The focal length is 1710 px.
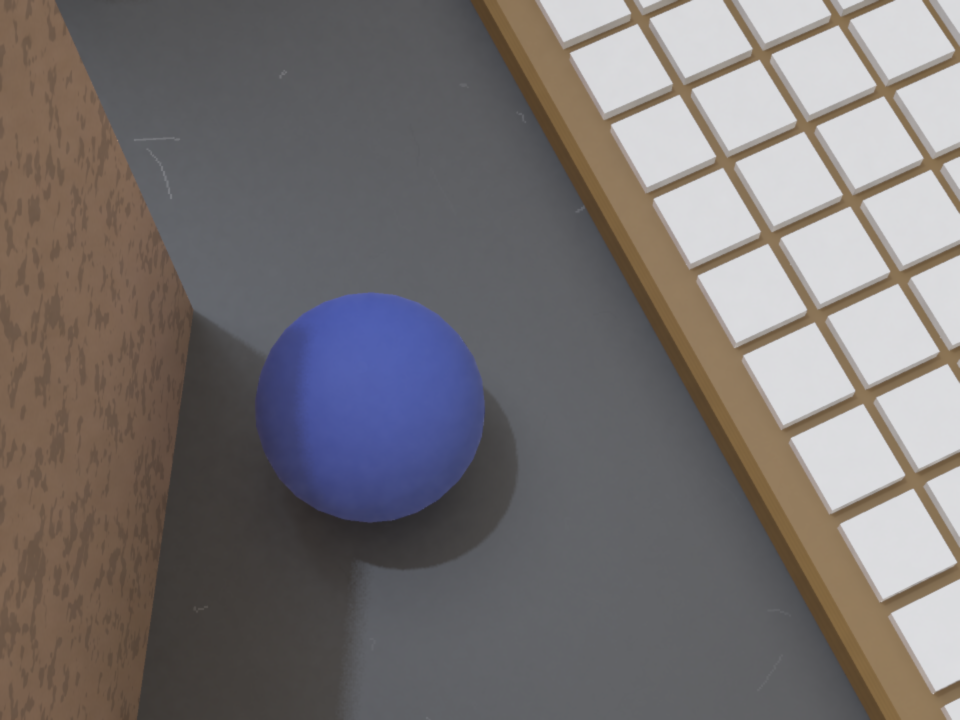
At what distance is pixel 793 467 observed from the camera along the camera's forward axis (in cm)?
33.2

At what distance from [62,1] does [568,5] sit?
11.6 cm

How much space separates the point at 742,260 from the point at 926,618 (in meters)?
0.079

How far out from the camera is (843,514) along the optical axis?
0.328 meters

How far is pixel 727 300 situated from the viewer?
34.1cm

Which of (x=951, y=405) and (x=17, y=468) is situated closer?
(x=17, y=468)

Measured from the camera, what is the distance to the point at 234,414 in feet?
1.156

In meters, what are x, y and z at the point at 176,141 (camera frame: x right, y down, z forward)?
(-0.066, -0.048, 0.375)

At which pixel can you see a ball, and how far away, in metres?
[370, 407], 0.307 metres

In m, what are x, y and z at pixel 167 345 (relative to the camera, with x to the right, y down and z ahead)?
(-0.062, -0.003, 0.338)

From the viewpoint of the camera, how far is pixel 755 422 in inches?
13.20

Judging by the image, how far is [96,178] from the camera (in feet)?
0.913

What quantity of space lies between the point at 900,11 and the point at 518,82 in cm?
8.3

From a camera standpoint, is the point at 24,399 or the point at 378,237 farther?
the point at 378,237

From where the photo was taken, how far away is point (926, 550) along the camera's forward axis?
0.323 metres

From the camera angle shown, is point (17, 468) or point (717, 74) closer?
point (17, 468)

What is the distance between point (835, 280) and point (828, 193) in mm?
19

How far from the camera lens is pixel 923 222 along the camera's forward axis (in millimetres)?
347
